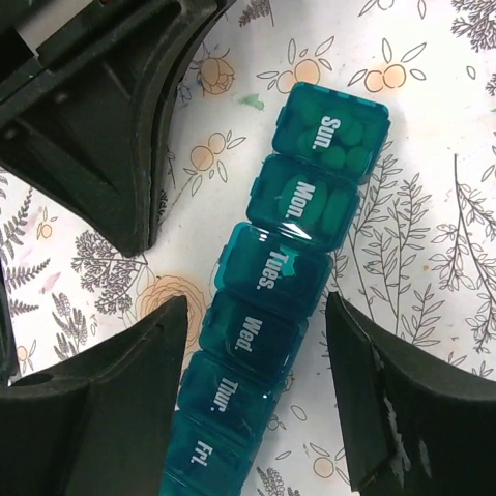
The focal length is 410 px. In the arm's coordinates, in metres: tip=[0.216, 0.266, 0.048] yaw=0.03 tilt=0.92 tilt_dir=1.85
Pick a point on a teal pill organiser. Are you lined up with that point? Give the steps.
Teal pill organiser: at (309, 206)
Going straight down, the gripper lands at: (264, 302)
Offset right in the picture ≈ 0.017 m
Offset up in the picture ≈ 0.037 m
Picture right, in the arm's axes = (cos(yaw), sin(yaw)) = (cos(0.03), sin(0.03)) = (1.000, 0.030)
Picture up, in the arm's axes = (-sin(yaw), cos(yaw)) = (-0.030, 1.000)
Move = offset right × picture right + offset up × picture up = 0.017 × (1.000, 0.030) + 0.037 × (-0.030, 1.000) = (0.016, 0.038) m
New position = tip + move = (0.216, 0.266) + (0.016, 0.038) = (0.232, 0.304) m
Distance to move = √(0.016² + 0.038²) = 0.041 m
Lined up (within 0.02 m)? 0.041 ≥ 0.02, so no
